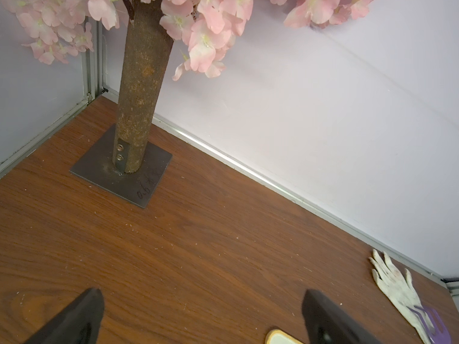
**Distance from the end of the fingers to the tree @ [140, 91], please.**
Roughly 24.0 cm

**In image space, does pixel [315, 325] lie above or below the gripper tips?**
Below

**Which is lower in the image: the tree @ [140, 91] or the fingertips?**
The fingertips

